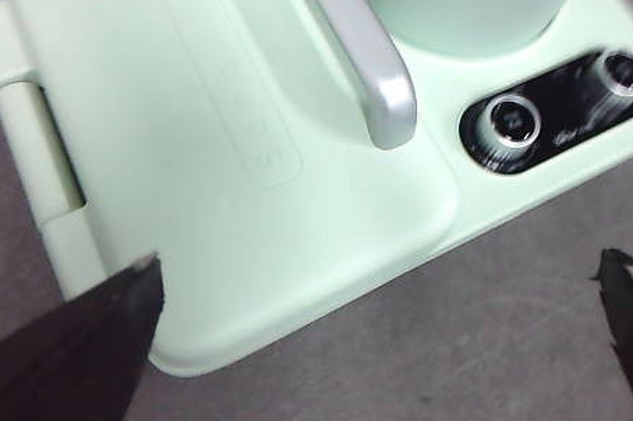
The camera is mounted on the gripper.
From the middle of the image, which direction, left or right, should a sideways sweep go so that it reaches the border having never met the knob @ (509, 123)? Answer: left
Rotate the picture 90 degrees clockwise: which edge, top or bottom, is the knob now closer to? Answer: bottom
